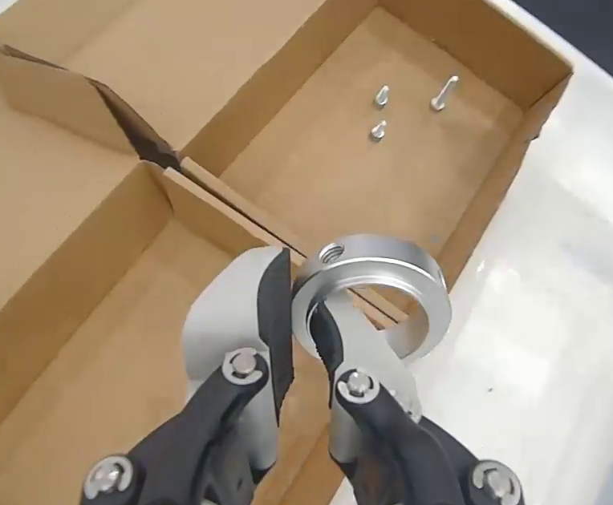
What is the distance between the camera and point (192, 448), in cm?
Approx. 7.0cm
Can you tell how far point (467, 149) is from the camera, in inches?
Approx. 15.7in
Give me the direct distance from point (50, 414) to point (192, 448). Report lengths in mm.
Approx. 264mm
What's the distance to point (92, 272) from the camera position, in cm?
Approx. 27.5cm
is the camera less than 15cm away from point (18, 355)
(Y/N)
N
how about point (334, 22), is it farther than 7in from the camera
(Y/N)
Y
